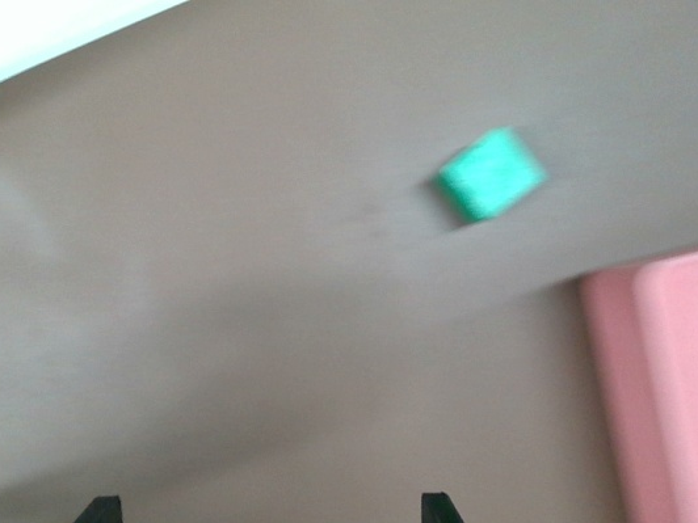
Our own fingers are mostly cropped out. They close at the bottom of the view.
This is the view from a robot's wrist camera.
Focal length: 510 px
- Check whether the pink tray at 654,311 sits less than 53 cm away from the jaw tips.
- yes
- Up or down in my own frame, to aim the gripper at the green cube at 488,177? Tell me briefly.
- You'd move up.
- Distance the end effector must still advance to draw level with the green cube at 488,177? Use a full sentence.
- To be level with the green cube at 488,177, the gripper must still advance 8.6 in.
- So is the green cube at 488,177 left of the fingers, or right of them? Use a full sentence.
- To bring the tool in line with the green cube at 488,177, nudge it right.
